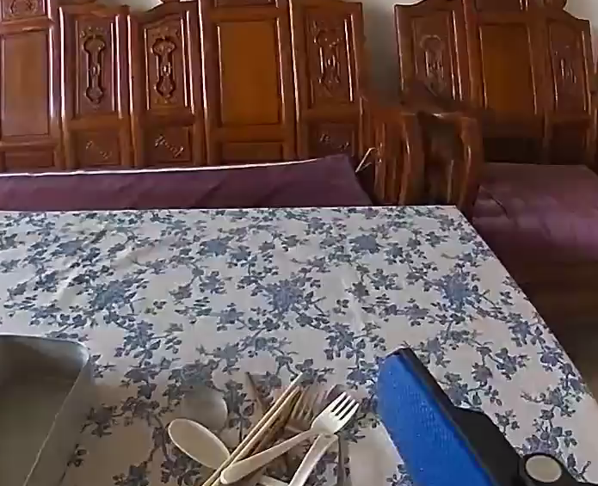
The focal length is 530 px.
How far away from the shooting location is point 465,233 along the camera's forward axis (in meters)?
0.855

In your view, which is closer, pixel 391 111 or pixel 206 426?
pixel 206 426

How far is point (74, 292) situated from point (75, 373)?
0.653 ft

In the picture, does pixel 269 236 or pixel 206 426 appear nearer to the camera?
pixel 206 426

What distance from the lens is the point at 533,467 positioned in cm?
8.0

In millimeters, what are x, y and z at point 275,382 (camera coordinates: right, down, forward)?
(-20, 142, 531)

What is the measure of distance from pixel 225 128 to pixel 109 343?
1.044 metres

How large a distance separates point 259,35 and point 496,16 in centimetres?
75.3

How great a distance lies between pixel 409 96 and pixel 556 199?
0.527 m

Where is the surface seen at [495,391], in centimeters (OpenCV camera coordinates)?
(21.2, 15.3, 51.6)

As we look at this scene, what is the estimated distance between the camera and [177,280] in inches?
27.89

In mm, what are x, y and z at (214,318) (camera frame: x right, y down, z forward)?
(-99, 91, 627)

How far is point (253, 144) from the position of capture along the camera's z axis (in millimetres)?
1528

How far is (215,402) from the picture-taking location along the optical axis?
49.6cm

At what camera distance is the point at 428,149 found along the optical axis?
114.6 centimetres

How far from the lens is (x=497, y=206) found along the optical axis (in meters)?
1.159

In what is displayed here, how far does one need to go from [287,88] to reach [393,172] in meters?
0.509

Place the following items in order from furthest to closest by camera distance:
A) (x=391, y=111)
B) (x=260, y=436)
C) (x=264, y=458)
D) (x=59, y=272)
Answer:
(x=391, y=111)
(x=59, y=272)
(x=260, y=436)
(x=264, y=458)

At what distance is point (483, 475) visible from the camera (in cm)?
8.1

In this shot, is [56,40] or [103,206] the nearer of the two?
[103,206]

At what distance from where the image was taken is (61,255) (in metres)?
0.759

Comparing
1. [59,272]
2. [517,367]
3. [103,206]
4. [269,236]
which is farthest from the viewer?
[103,206]

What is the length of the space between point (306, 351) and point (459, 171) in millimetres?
680
